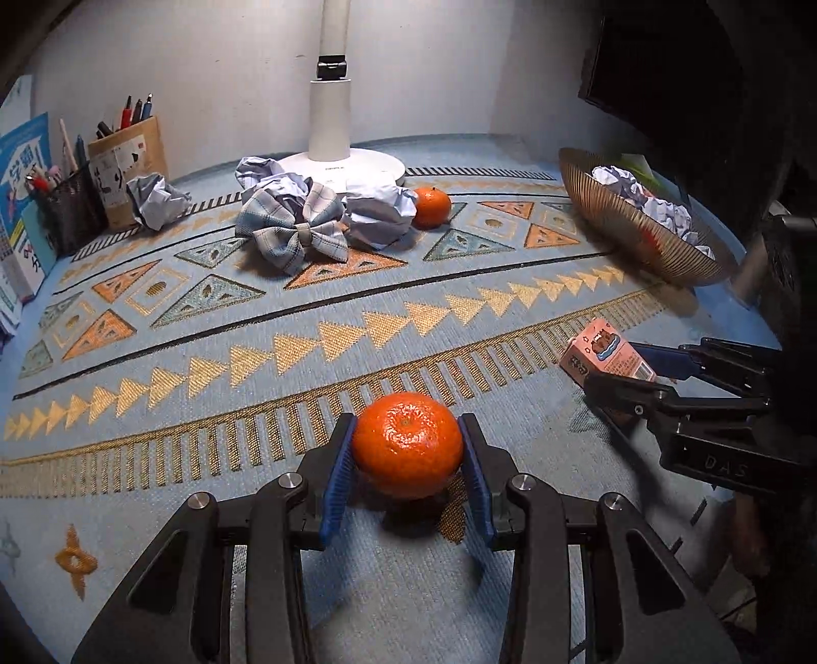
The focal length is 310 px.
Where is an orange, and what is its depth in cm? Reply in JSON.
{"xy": [407, 441], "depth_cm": 9.6}
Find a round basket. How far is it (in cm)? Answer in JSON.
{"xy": [633, 231], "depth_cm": 21.6}
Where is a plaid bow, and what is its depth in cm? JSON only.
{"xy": [285, 224], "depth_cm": 19.1}
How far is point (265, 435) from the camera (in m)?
0.129
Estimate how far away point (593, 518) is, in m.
0.061
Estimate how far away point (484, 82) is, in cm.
35.4
